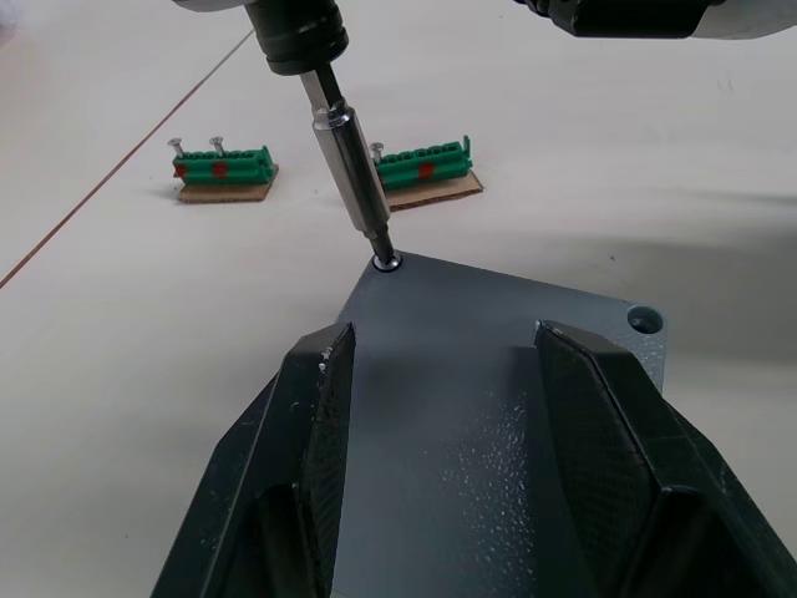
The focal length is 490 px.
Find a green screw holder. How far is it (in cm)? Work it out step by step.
Position in the image: (438, 162)
Edges: (422, 150), (429, 180)
Apparent span = √((429 − 422)² + (180 − 150)²) = 31 px
Actual span ≈ 1.3 cm
Depth = focal length × actual span / apparent span = 490 × 1.3 / 31 = 20.5 cm
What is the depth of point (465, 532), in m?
0.084
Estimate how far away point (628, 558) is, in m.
0.061
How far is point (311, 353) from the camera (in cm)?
7.6
